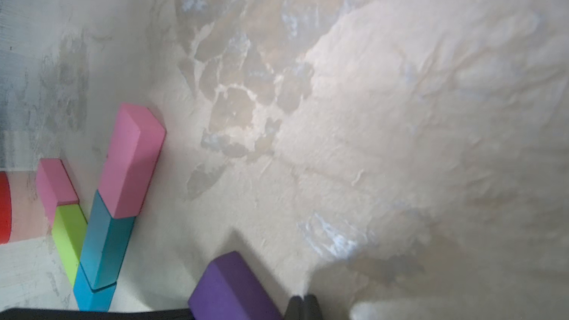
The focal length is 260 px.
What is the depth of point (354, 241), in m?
0.089
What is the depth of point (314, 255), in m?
0.098
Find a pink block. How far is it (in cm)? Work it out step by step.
Pixel: (138, 137)
Edges: (116, 218), (145, 107)
Apparent size = sqrt((145 - 116)^2 + (218 - 107)^2) = 115 px
True size: about 6.6 cm
Depth = focal length * true size / apparent size = 260 * 6.6 / 115 = 14.9 cm
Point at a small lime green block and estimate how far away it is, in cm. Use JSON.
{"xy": [69, 222], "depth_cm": 20.9}
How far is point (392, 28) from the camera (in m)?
0.081
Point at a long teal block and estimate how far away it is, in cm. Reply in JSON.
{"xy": [107, 230], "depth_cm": 16.2}
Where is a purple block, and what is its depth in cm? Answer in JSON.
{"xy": [236, 314], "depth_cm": 10.2}
